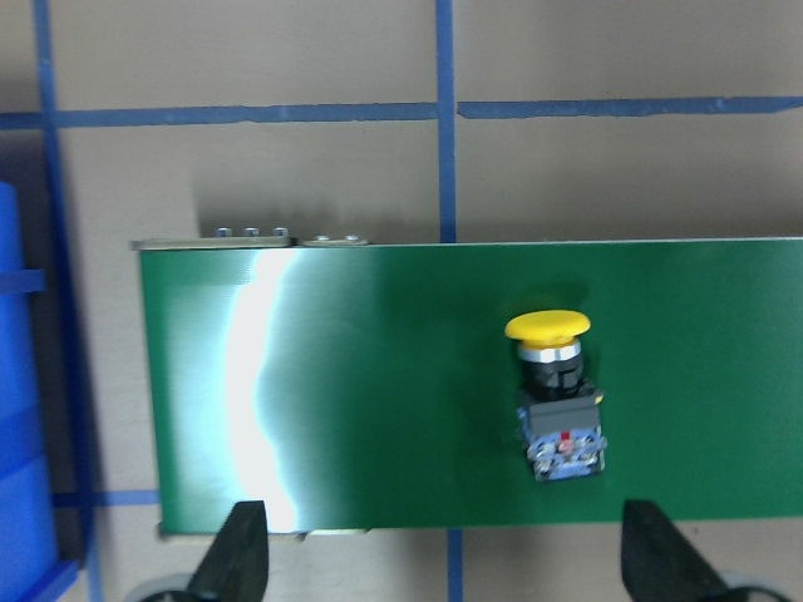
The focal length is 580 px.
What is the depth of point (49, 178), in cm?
35.9
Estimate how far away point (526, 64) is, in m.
0.36
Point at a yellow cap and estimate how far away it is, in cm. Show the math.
Pixel: (547, 329)
Edge pixels: (506, 329), (589, 329)
Size in pixels = 589 - 506 = 83 px
Physical size ≈ 4.0 cm
Distance from the camera = focal length × physical size / size in pixels = 580 × 4.0 / 83 = 28.0 cm
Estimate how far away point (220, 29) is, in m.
0.35
